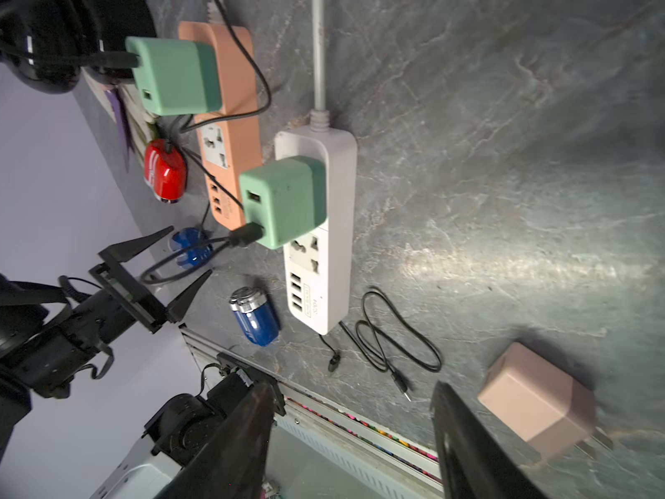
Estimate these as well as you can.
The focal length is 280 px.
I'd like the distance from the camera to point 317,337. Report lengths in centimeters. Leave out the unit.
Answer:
32.0
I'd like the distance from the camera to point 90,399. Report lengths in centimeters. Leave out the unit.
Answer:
64.2
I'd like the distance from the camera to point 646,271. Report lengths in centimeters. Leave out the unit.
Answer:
11.7
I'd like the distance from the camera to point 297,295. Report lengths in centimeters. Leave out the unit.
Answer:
25.3
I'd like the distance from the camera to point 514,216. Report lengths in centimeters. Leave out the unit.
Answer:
14.3
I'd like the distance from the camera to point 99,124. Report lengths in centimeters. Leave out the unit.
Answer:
53.2
